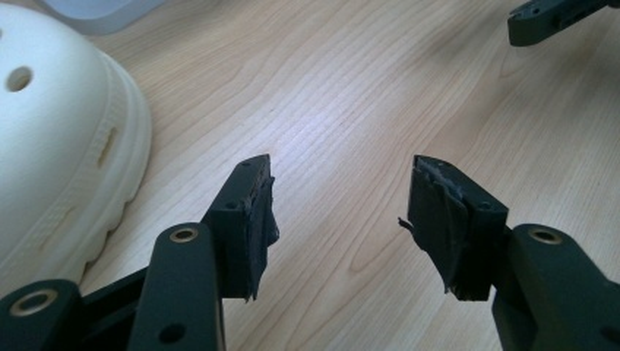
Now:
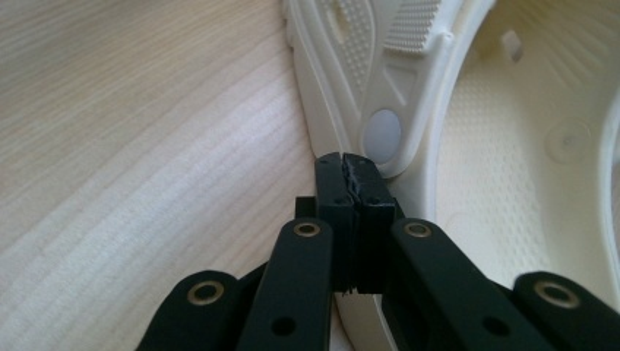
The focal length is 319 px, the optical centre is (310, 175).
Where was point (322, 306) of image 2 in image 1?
on the gripper
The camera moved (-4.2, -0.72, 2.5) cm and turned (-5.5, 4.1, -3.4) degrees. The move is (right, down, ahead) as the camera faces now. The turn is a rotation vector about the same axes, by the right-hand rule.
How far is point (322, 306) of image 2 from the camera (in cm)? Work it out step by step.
In image 1: it moves with the camera, so can't triangulate
Estimated depth ≈ 5.4 cm
